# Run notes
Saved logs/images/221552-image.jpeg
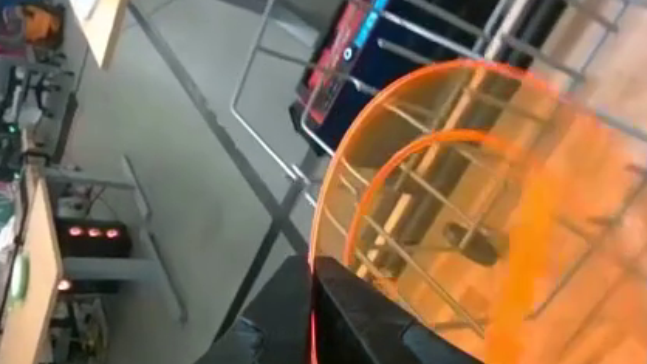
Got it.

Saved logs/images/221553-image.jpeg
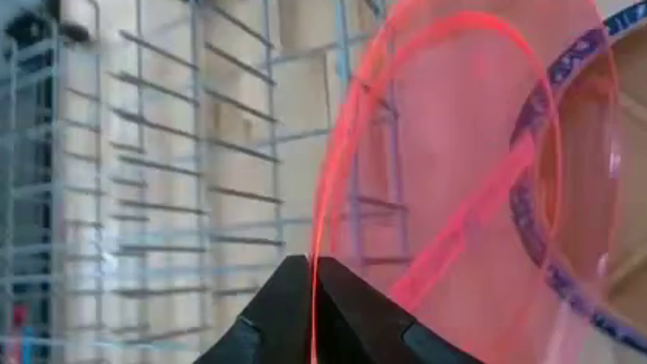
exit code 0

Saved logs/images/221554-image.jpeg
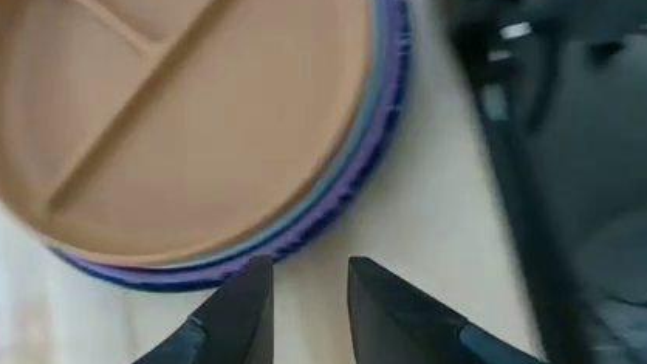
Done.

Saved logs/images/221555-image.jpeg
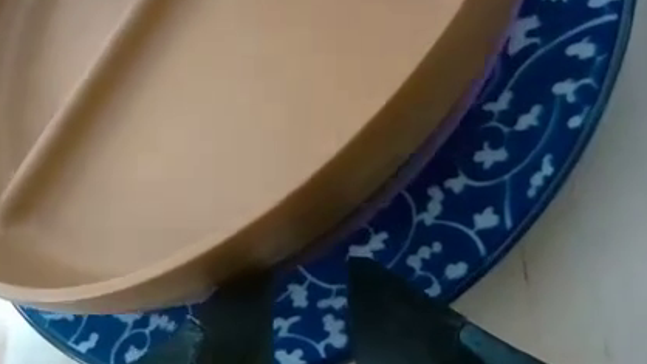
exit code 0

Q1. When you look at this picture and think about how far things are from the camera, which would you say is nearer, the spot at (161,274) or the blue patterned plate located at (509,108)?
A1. the spot at (161,274)

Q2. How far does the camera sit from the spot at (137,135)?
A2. 0.13 m

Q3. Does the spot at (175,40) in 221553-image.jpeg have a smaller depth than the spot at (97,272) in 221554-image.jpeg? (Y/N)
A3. N

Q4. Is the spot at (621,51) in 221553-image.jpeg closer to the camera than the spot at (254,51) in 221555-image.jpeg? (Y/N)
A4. N

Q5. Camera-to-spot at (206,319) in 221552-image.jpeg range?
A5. 2.35 m

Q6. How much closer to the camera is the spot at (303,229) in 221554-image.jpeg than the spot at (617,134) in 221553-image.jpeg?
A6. 0.10 m

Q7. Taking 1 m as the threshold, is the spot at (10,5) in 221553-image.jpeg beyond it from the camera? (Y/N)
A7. N

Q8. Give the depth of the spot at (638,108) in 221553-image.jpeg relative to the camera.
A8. 0.29 m

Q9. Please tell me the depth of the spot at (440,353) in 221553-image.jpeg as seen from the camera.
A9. 0.07 m

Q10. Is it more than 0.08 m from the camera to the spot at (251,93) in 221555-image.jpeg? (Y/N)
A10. Y

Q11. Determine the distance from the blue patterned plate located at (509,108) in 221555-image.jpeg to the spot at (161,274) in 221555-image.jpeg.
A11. 0.08 m

